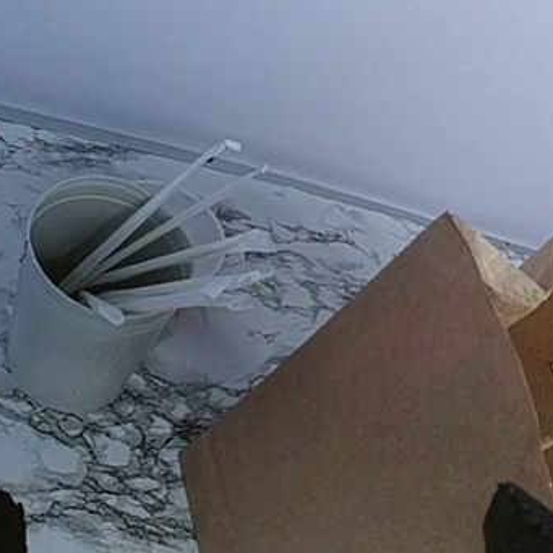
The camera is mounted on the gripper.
Q: To get my fingers lined up with the brown paper bag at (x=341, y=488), which way and how far do I move sideways?
(A) 4.2 centimeters right (B) 4.2 centimeters left
A: (A) 4.2 centimeters right
Q: How far must the end effector move forward until its tips are level with the brown paper bag?
(A) 4.9 centimeters (B) 2.3 centimeters (C) 10.3 centimeters (D) 21.5 centimeters
A: (C) 10.3 centimeters
